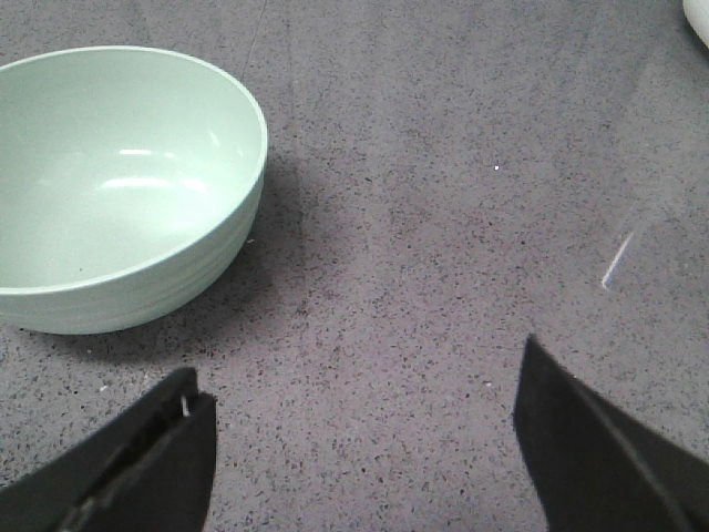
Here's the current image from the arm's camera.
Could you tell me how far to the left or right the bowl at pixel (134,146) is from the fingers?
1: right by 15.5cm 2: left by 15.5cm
2
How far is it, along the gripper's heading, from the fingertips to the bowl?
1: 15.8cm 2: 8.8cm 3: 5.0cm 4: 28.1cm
4
